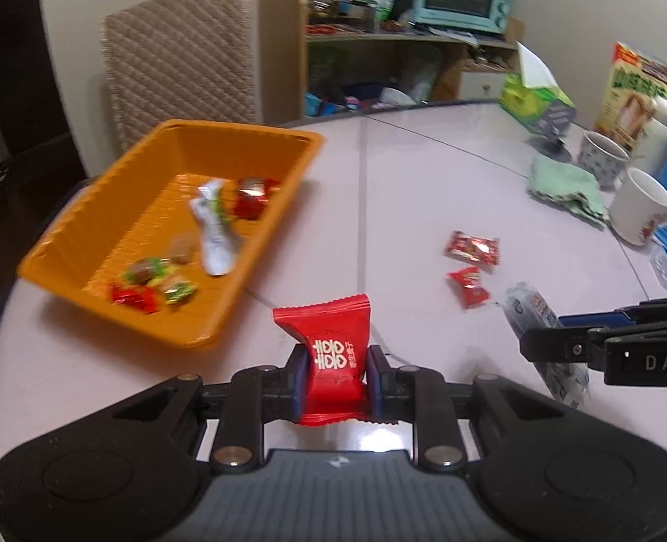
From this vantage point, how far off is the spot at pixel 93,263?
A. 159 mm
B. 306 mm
B
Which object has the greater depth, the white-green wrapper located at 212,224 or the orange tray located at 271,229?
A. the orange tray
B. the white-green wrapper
B
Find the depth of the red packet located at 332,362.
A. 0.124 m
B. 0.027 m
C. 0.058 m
A
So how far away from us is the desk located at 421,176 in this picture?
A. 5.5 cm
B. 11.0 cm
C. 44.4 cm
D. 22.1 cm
C
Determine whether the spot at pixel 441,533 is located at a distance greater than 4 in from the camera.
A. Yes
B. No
B
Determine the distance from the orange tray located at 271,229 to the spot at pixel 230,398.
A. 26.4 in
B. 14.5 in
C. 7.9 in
C
